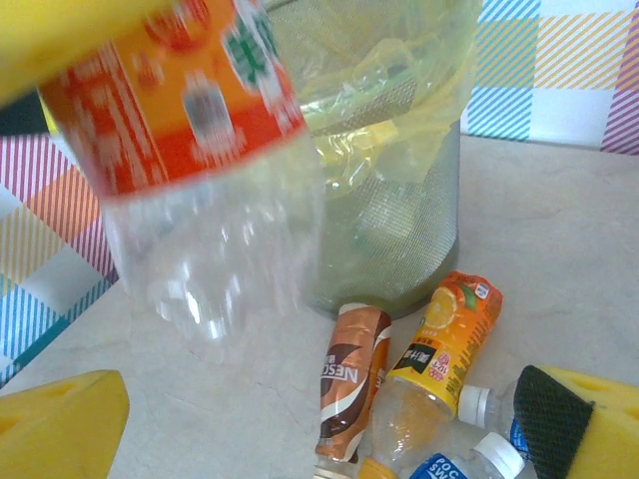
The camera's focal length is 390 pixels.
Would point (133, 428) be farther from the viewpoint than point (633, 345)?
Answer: Yes
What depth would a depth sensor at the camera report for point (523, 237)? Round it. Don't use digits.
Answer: Forty-five centimetres
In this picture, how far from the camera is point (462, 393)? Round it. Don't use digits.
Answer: Thirty-two centimetres
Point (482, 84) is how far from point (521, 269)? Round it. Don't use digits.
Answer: Twenty-eight centimetres
